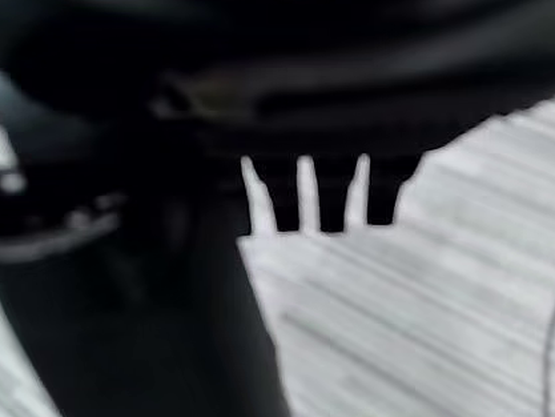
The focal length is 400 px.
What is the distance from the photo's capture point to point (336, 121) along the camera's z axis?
62mm

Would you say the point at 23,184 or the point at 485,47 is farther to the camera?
the point at 23,184

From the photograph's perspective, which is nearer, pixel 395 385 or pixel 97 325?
pixel 97 325

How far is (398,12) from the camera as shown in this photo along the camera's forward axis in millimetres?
46

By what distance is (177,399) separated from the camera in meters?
0.079

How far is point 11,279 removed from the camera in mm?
66

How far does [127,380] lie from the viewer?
76 millimetres

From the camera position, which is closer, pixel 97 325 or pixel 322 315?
pixel 97 325

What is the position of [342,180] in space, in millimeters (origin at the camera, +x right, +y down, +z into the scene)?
(22, -9, 131)

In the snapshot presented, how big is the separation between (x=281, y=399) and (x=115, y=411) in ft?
0.121

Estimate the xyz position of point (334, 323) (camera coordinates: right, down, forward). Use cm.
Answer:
(9.1, 18.3, 62.4)

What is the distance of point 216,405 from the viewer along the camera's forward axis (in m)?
0.081

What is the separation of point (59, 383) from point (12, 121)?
0.045 m

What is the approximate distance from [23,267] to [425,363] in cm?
60.3

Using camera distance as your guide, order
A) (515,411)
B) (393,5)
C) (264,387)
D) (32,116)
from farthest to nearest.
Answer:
(515,411) → (264,387) → (32,116) → (393,5)

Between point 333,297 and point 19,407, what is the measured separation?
21.77 inches

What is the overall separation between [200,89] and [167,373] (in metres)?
0.052

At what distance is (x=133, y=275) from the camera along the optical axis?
69 mm

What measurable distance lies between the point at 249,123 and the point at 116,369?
5.0 cm

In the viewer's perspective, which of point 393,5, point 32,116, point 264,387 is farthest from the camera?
point 264,387

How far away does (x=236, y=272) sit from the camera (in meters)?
0.082

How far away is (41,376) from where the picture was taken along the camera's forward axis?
2.94 inches

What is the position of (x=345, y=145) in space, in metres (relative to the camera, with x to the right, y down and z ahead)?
(0.012, -0.011, 0.068)
